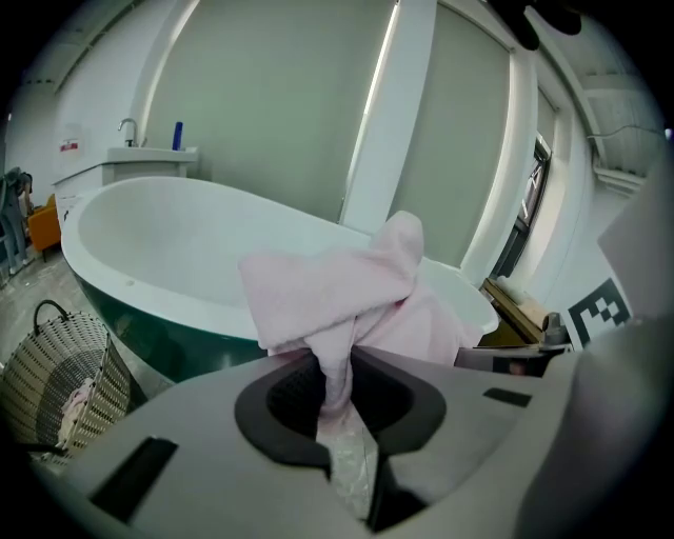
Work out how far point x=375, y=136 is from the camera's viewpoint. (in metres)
Around 0.586 m.
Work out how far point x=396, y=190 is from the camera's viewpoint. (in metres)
Around 0.837 m.
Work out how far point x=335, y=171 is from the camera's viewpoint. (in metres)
Around 0.769 m.
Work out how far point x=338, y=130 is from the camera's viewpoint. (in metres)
Around 0.670 m.
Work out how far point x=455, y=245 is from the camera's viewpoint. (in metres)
Around 1.012 m.
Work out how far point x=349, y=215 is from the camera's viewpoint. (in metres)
Around 0.747 m.
